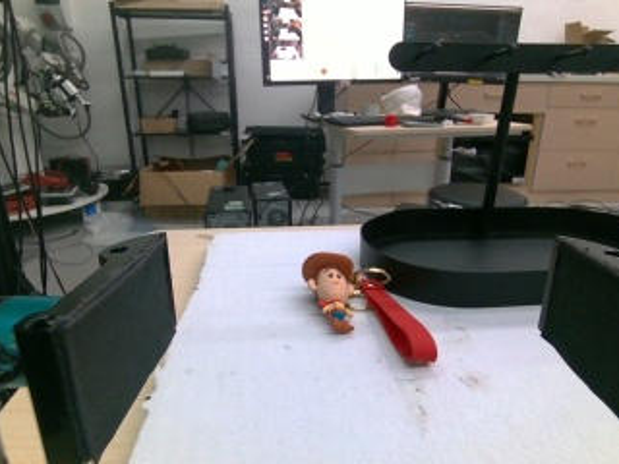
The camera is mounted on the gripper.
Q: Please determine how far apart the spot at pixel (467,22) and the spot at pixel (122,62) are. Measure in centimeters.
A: 227
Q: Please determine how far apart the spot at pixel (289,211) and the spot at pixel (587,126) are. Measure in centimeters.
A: 221
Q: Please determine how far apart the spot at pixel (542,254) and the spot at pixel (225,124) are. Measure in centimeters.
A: 273
